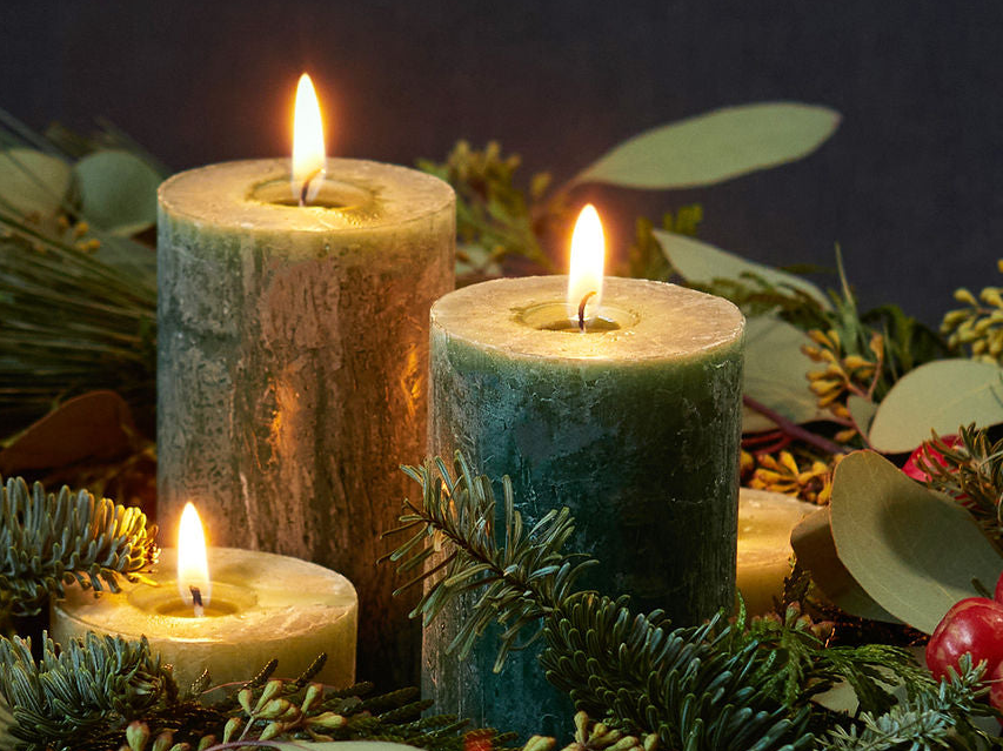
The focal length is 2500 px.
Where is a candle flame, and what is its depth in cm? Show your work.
Pixel: (307, 143)
Endpoints: (307, 72), (307, 203)
Size in pixels = 203 − 72 = 131 px
Actual size ≈ 3.1 cm
Distance = focal length × actual size ÷ size in pixels = 2500 × 3.1 ÷ 131 = 59.2 cm
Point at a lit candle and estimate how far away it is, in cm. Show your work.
Pixel: (302, 359)
Endpoints: (302, 84), (360, 671)
Size in pixels = √((360 − 302)² + (671 − 84)²) = 590 px
Actual size ≈ 13.3 cm
Distance = focal length × actual size ÷ size in pixels = 2500 × 13.3 ÷ 590 = 56.4 cm
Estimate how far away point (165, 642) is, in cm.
50.3
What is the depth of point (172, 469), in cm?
57.9
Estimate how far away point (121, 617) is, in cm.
52.0
